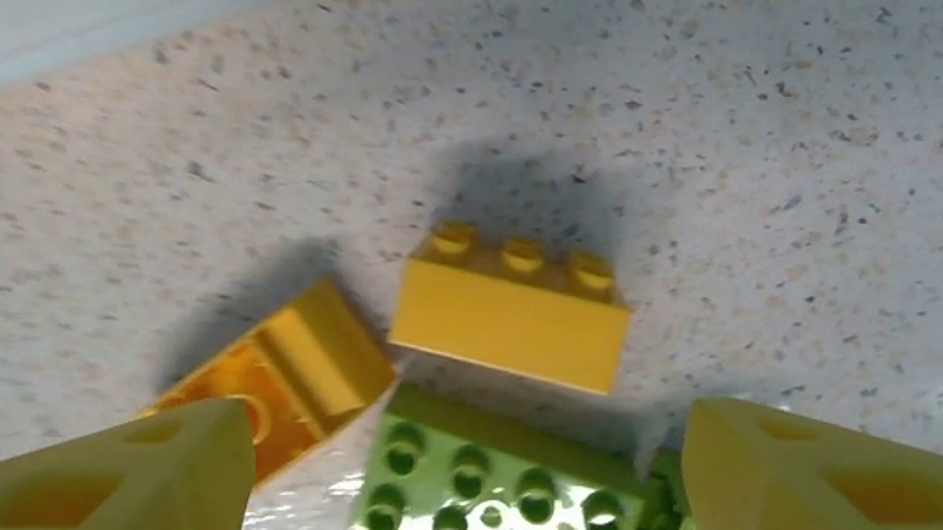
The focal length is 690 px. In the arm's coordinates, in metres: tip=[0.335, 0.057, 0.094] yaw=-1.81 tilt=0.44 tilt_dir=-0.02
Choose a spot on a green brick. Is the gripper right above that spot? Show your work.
Green brick: at (526, 507)
Where the gripper would land: (490, 334)
Offset right in the picture ≈ 0.008 m
Offset up in the picture ≈ -0.043 m
Picture right, in the arm's axes = (cos(yaw), sin(yaw)) = (cos(-1.81), sin(-1.81)) = (-0.237, -0.972)
Picture up, in the arm's axes = (-sin(yaw), cos(yaw)) = (0.972, -0.237)
Move = offset right × picture right + offset up × picture up = 0.008 × (-0.237, -0.972) + (-0.043) × (0.972, -0.237) = (-0.044, 0.002) m
Target = tip + move = (0.335, 0.057) + (-0.044, 0.002) = (0.291, 0.059) m
Length of the move = √((-0.044)² + 0.002²) = 0.044 m
Lined up (within 0.02 m)? 0.044 ≥ 0.02, so no
